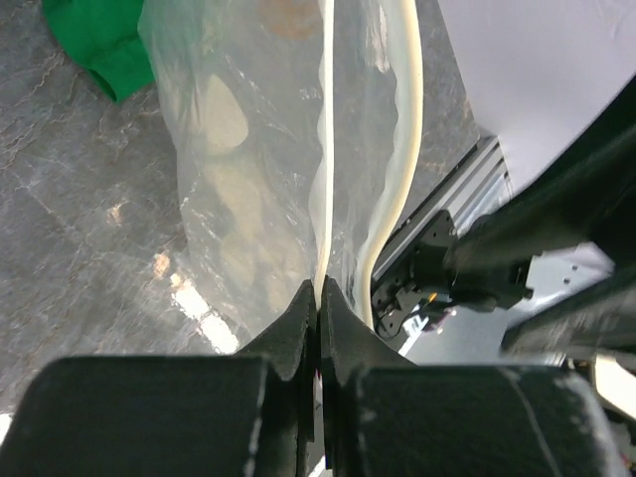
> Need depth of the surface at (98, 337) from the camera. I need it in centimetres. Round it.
29 cm, roughly.
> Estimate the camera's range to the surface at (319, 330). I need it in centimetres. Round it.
Approximately 10 cm.
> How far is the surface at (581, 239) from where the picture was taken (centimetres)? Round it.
16 cm, roughly.
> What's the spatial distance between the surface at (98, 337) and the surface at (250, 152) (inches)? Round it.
Best guess: 7 in.
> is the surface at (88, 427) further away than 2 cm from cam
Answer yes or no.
Yes
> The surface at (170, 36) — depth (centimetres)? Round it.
Somewhere near 30 cm.
